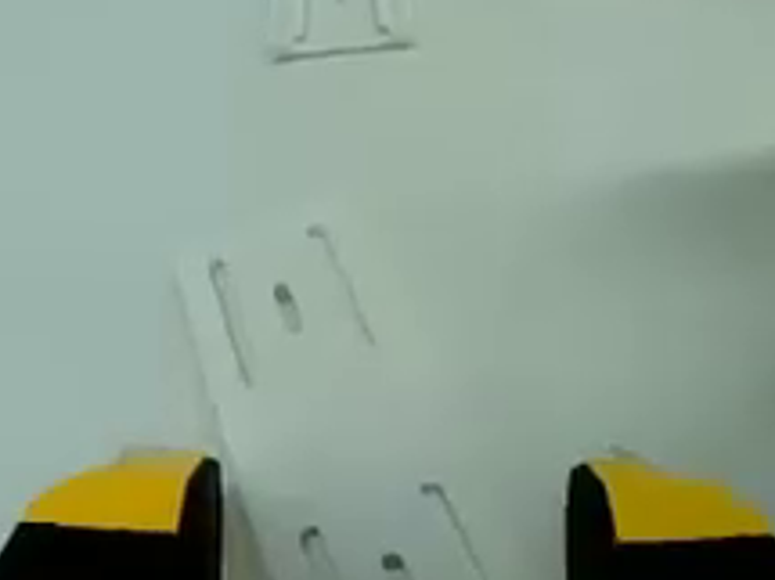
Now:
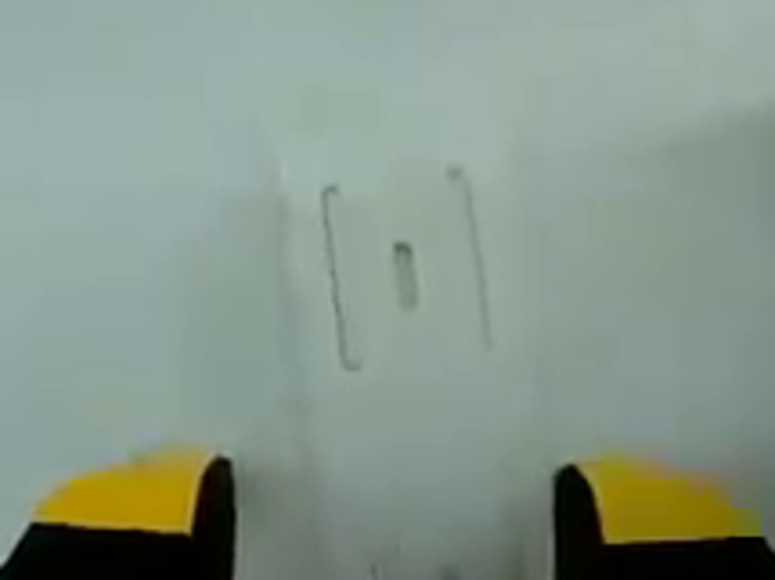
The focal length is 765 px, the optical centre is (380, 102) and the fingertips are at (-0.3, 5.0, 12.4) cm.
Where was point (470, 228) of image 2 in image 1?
[337, 272]
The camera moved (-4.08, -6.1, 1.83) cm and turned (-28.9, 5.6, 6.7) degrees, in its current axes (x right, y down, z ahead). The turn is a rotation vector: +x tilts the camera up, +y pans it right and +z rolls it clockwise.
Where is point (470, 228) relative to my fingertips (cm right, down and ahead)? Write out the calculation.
In image 1: (337, 272)
Lens distortion: small
Corrected for the turn = (337, 272) rotated by (28.9, -5.6, -6.7) degrees = (256, -114)
Shift in y = -114 - 228 = -342 px
Pixels from centre = -114 - 102 = -216 px
Depth = (focal length * move down - pixels from centre * move ahead) / shift = (765 * (-6.1) - (-216) * 1.83) / (-342) = (-4666.5 - (-395.28)) / (-342) = -4271.22 / (-342) = 12.5 cm
Right of the camera = (x - centre x) * depth / focal length = (470 - 380) * 12.5 / 765 = 1.5 cm
Down from the camera = (y - centre y) * depth / focal length = (228 - 102) * 12.5 / 765 = 2.1 cm
From the fingertips = (right, down, depth) - fingertips = (1.5, 2.1, 12.5) - (-0.3, 5.0, 12.4) = (1.8, -2.9, 0.1) cm
If I closed now, would that point be between the fingertips? no
